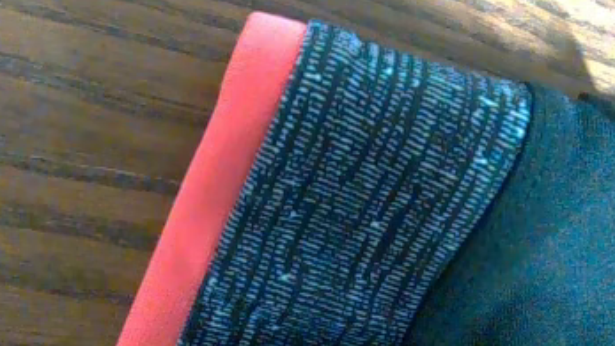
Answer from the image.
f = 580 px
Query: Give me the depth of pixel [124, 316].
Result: Approximately 0.093 m.
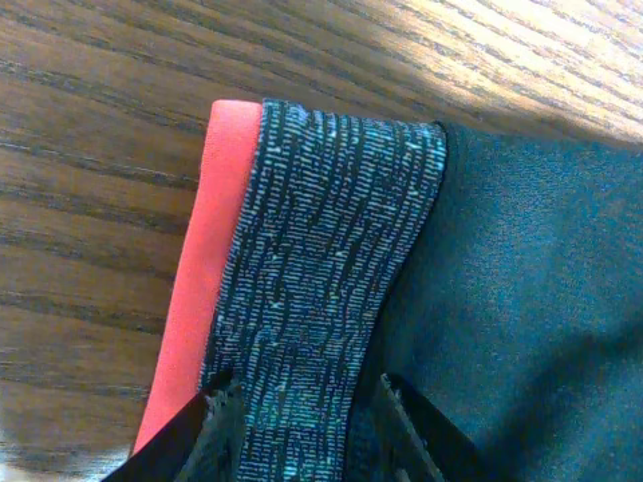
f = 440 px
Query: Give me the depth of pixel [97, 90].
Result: Approximately 0.081 m.
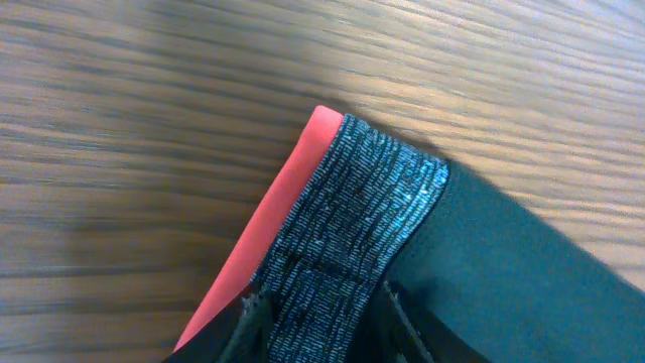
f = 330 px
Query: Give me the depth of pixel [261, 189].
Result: Approximately 0.103 m.
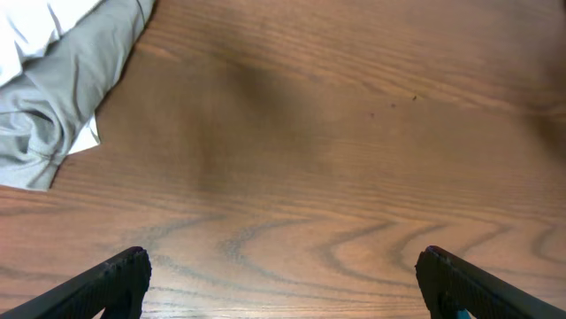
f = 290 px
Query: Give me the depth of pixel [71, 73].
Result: Approximately 0.268 m.
